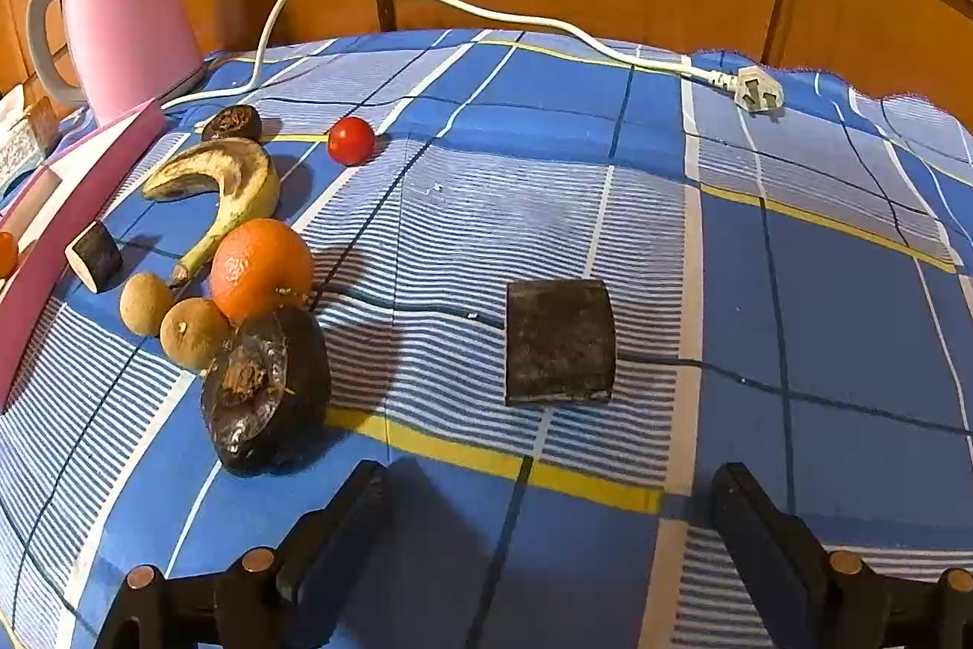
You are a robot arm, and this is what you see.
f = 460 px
Width across the dark block near (558,323), please. Measure in inches.

1.0

Between the dark wrinkled fruit near (263,400) and the cherry tomato near (351,140), which is further from where the shot was taken?

cherry tomato

Let me know the depth of the dark block near (558,323). Measure in inches.

4.4

